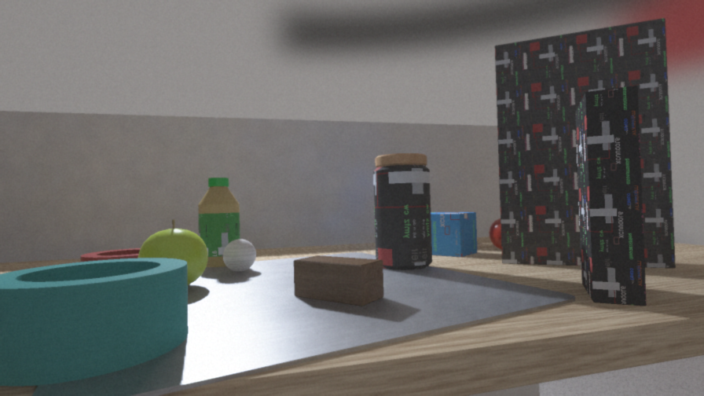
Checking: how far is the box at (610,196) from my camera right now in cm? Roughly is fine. 32 cm
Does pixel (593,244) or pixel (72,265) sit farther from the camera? pixel (593,244)
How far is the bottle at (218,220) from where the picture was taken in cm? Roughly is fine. 56 cm
